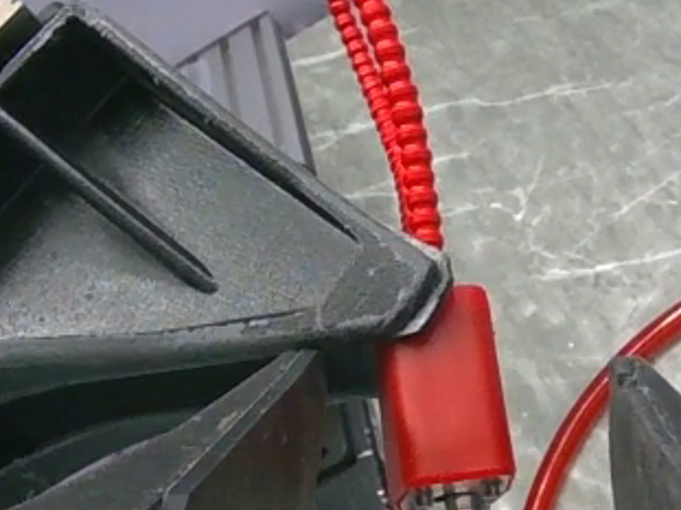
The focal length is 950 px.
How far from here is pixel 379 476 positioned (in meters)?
0.523

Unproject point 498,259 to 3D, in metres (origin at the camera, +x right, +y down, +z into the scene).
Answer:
(0.094, 0.003, 0.552)

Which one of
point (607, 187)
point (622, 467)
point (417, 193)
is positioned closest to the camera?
point (622, 467)

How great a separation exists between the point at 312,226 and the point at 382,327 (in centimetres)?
2.3

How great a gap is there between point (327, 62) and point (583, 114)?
0.223m

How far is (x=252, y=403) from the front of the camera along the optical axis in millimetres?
120

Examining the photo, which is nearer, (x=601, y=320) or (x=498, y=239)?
(x=601, y=320)

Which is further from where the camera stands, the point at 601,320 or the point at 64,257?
the point at 601,320

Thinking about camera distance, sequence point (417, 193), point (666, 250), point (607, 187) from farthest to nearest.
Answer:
point (607, 187) > point (666, 250) > point (417, 193)

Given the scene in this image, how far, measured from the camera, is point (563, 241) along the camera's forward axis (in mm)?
535

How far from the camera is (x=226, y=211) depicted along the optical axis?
16.2cm

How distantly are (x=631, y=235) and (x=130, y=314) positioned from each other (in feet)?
1.322

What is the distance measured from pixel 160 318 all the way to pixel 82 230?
23mm

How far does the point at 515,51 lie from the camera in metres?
0.626

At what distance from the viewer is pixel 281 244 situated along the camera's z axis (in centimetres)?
15.7

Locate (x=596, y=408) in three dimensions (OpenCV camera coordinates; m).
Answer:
(0.130, 0.078, 0.469)

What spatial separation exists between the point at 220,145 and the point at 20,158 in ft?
0.115

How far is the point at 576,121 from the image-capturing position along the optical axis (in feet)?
1.875

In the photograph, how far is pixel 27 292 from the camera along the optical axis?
170mm

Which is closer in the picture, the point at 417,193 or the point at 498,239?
the point at 417,193

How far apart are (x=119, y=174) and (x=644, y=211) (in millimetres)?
403

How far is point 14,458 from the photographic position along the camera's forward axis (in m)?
0.190

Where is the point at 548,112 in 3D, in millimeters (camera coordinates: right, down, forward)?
(131, -90, 585)
